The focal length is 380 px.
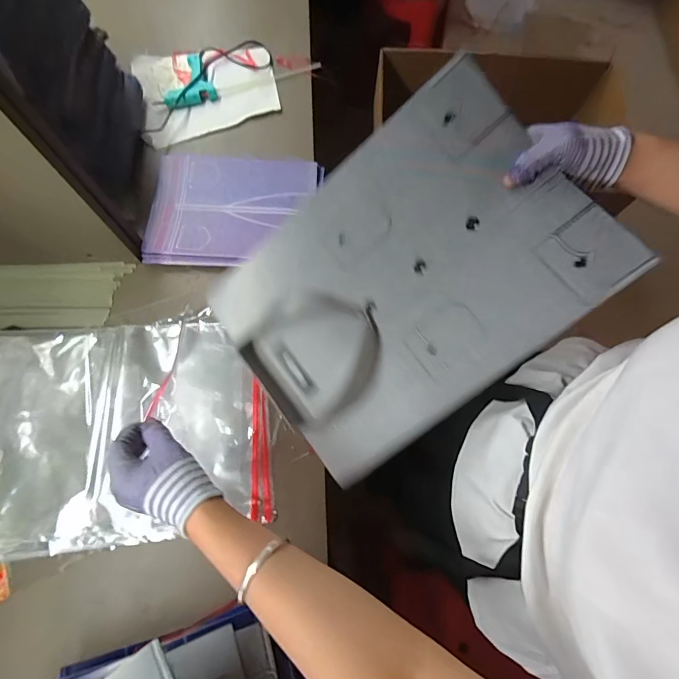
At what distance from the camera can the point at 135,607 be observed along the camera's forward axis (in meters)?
0.509

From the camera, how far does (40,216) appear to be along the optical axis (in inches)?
21.27

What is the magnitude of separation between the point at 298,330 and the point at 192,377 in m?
0.248

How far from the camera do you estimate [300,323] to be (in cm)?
44.9

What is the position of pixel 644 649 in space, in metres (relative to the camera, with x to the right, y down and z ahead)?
(0.133, 0.135, 0.165)

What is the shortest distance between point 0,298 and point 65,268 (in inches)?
4.45

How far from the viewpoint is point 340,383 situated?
444 mm

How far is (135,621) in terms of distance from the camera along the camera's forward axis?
0.502 metres

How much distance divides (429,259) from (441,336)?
0.084 metres

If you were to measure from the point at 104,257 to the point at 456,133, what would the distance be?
568mm

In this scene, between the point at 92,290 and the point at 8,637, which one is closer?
the point at 8,637

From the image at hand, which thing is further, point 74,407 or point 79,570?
point 74,407

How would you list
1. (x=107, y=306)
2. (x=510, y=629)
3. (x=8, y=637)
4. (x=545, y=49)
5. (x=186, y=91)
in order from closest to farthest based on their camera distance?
1. (x=510, y=629)
2. (x=8, y=637)
3. (x=107, y=306)
4. (x=186, y=91)
5. (x=545, y=49)

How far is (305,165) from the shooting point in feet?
2.345

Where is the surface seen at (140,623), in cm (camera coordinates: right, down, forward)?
(-26.2, 37.5, 50.2)

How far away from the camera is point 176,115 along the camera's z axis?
0.782m

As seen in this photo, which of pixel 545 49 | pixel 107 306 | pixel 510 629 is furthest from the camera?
pixel 545 49

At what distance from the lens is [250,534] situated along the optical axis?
33.9 cm

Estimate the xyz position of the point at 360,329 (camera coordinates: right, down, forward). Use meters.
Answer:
(0.025, -0.011, 0.437)

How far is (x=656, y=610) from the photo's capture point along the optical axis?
0.168 m

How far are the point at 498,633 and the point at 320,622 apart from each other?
0.202 metres

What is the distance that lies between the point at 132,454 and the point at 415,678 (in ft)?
1.016

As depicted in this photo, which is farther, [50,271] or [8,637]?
[50,271]
